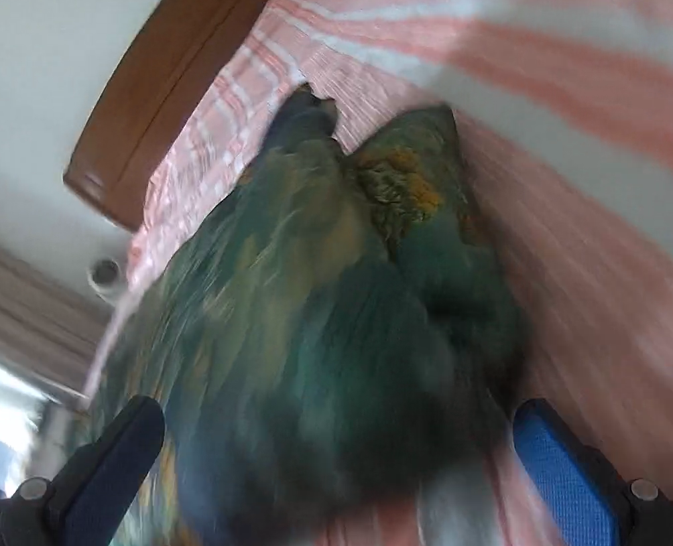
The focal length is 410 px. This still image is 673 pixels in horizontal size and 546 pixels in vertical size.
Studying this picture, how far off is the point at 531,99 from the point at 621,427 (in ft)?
0.535

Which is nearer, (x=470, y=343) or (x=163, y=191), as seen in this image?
(x=470, y=343)

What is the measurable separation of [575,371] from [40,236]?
2.587 m

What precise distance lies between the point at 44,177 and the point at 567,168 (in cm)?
235.6

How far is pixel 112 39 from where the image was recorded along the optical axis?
4.661ft

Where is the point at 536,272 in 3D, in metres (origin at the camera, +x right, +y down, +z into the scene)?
(0.071, 0.000, 0.134)

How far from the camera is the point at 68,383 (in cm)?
182.8

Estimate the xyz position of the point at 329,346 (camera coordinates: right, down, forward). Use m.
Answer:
(-0.002, 0.019, 0.106)

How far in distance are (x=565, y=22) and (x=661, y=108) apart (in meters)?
0.105

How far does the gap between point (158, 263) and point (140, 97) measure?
983 mm

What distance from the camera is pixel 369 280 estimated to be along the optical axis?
0.112 meters

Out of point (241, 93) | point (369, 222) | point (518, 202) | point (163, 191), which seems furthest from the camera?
point (163, 191)

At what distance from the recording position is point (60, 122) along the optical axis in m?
1.603

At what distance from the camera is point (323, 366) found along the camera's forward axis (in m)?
0.105

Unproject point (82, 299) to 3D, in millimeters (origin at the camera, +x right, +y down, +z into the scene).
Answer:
(-1564, 156, 2184)

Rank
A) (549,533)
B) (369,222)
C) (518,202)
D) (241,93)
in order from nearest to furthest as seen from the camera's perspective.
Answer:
1. (549,533)
2. (369,222)
3. (518,202)
4. (241,93)

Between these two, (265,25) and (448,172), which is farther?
(265,25)

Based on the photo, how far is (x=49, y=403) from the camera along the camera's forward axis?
1833mm

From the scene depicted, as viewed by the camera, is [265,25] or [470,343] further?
[265,25]

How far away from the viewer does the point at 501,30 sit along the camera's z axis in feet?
0.756

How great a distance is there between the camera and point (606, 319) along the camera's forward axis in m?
0.103

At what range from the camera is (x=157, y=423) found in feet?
0.320

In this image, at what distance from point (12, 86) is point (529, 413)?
2365 mm
